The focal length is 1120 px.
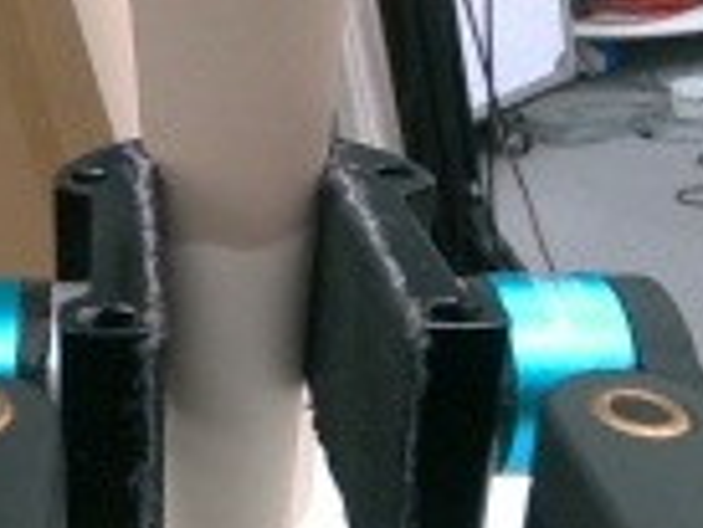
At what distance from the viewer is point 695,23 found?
2.665 metres

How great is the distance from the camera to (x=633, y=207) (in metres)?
2.185

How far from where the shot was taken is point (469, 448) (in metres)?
0.083

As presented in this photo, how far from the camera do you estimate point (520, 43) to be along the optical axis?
2.567 meters
